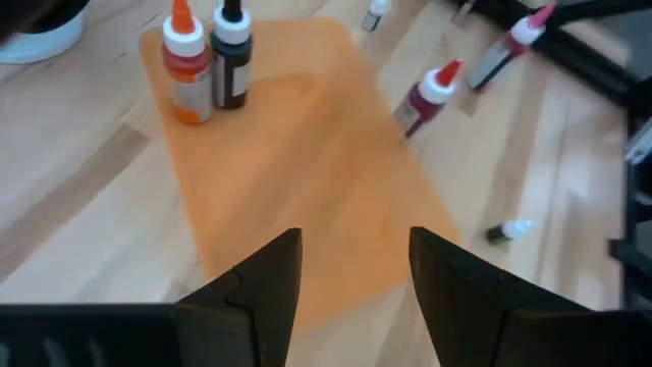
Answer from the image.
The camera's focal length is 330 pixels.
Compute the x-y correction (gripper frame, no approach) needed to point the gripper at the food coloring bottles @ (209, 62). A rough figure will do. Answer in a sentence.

The sideways and vertical offset from the gripper's axis to the food coloring bottles @ (209, 62) is 10 centimetres left and 6 centimetres up.

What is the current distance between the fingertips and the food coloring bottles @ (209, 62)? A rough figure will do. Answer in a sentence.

From the fingertips, the distance to the food coloring bottles @ (209, 62) comes to 22 centimetres.

